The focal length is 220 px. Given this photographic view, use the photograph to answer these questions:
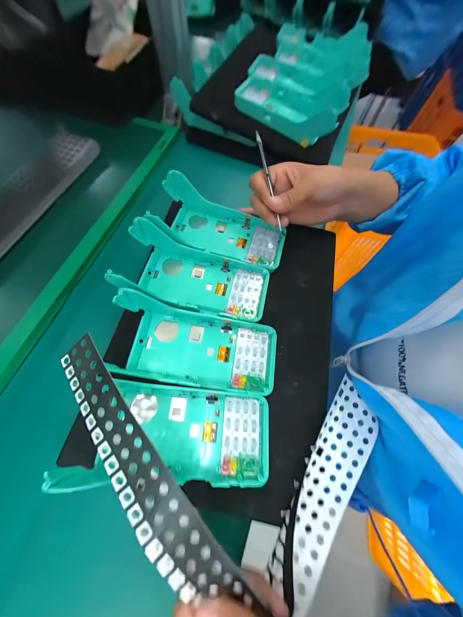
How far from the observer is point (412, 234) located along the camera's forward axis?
0.236 m

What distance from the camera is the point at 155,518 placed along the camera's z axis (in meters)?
0.141

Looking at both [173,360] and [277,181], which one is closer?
[173,360]

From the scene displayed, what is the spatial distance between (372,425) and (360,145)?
1.402 m

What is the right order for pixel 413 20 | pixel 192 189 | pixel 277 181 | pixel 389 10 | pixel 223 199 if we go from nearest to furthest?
1. pixel 277 181
2. pixel 192 189
3. pixel 223 199
4. pixel 389 10
5. pixel 413 20

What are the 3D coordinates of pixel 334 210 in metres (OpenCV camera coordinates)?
(0.130, -0.123, 0.274)

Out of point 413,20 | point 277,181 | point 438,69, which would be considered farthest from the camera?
point 438,69

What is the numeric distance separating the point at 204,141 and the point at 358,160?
1177mm

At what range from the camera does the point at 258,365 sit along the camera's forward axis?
9.27 inches

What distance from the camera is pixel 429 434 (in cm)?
14.0

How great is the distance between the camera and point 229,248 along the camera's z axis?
0.293 metres

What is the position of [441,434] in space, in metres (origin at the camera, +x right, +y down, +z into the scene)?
(0.134, 0.081, 0.138)

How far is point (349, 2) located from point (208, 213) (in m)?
0.642

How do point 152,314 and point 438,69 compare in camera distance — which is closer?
point 152,314

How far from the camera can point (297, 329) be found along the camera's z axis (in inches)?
10.53

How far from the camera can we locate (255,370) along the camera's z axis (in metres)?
0.233

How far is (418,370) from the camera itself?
19.0 cm

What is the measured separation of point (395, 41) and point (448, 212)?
3.668ft

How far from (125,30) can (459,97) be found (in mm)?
1490

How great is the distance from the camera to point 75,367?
179mm

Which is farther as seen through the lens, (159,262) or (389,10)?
(389,10)

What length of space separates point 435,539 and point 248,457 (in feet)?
0.450

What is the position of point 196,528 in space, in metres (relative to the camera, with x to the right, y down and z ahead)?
(-0.023, 0.143, 0.141)
